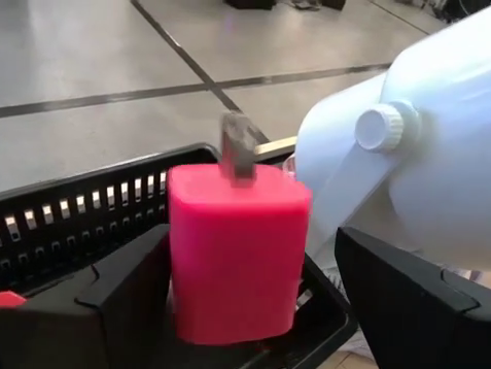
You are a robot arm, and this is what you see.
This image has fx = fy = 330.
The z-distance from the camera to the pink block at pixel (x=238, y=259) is 9 cm.
